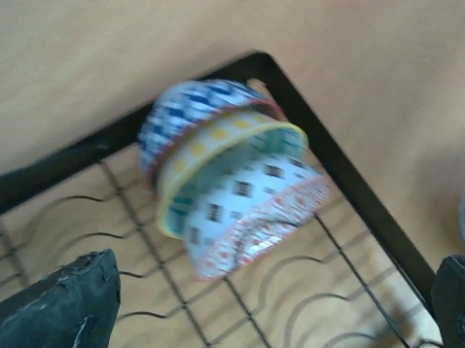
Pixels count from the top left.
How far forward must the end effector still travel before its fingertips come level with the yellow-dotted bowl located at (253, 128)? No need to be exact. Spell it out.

One hundred fifty-two millimetres

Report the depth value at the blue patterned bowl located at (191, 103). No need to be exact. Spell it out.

Two hundred forty-eight millimetres

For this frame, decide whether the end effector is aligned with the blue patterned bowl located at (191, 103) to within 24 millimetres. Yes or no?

No

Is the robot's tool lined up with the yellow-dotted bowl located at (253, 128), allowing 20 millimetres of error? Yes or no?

No

